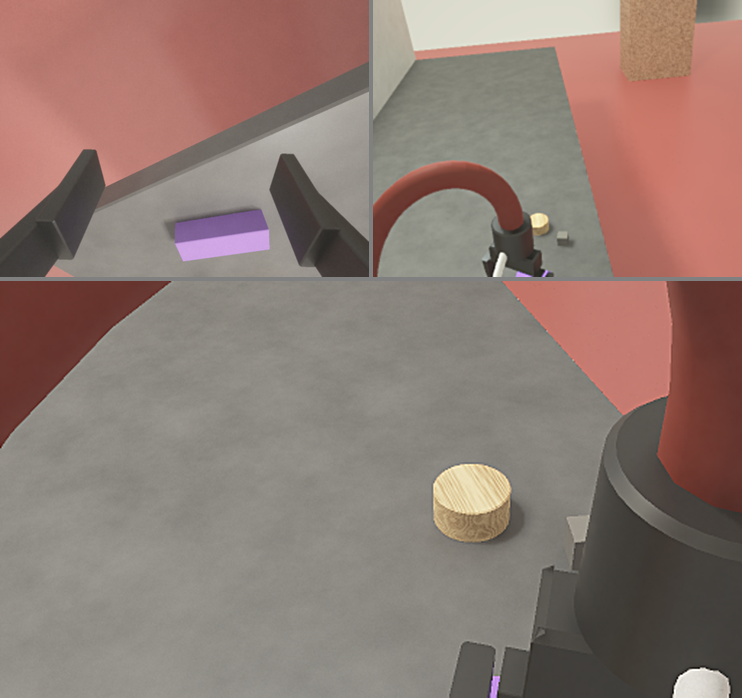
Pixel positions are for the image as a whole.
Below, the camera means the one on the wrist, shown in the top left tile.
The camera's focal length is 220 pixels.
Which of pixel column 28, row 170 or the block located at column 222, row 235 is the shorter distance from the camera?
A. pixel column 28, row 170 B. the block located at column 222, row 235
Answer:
B. the block located at column 222, row 235
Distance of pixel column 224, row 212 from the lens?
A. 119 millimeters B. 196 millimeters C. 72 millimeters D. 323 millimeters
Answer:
B. 196 millimeters
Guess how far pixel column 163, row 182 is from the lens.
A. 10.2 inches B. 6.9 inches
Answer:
B. 6.9 inches
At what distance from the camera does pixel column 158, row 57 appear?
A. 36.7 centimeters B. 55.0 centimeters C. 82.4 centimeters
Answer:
C. 82.4 centimeters
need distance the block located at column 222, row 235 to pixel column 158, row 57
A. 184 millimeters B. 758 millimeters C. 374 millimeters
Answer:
B. 758 millimeters
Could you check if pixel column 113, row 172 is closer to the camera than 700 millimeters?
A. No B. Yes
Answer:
A. No
